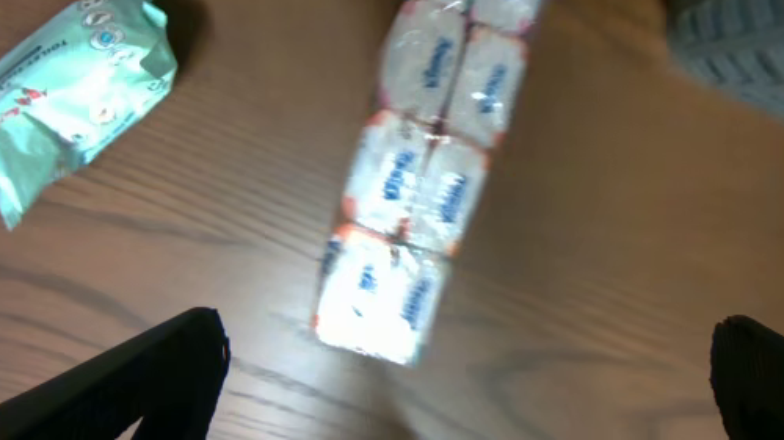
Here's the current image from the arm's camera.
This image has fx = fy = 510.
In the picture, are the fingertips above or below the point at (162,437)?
above

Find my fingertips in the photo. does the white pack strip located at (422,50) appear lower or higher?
higher

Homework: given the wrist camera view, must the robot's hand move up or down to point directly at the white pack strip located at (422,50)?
up

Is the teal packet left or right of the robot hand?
left

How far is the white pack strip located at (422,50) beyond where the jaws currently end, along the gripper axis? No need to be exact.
16 centimetres

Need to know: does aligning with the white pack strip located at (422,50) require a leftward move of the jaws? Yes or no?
yes

